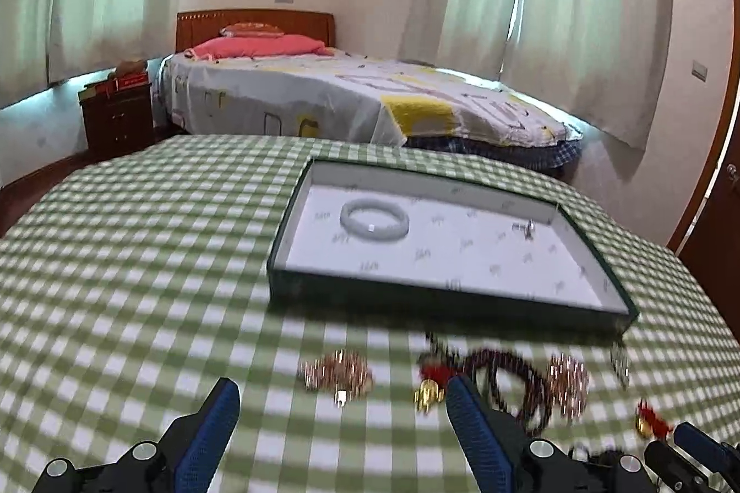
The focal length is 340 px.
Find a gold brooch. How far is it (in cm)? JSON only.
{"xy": [337, 373], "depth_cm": 19.9}
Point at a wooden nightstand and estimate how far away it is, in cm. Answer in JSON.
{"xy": [119, 116], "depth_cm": 145.9}
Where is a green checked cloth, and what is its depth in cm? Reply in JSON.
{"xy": [119, 284], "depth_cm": 23.5}
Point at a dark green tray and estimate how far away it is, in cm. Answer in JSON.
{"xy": [449, 303], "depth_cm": 22.5}
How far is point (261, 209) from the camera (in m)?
0.336
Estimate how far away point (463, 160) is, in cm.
57.0
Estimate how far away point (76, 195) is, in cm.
34.5
